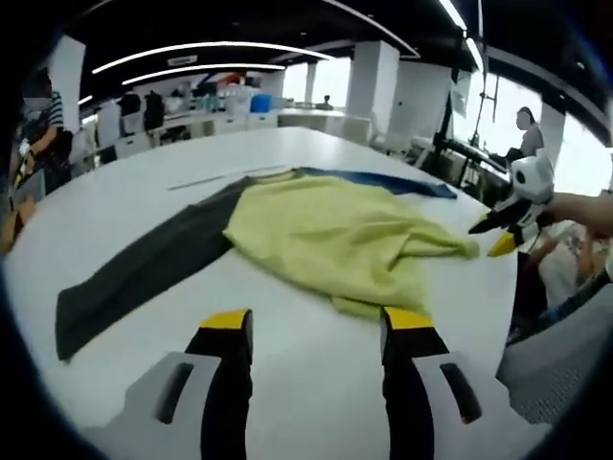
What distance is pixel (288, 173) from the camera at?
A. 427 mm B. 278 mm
A
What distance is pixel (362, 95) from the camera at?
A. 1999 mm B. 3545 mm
B
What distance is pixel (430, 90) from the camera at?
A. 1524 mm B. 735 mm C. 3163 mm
C
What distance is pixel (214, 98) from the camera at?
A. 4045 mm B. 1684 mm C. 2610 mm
A
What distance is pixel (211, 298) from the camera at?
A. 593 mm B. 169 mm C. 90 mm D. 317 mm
B
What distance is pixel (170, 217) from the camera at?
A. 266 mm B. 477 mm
A
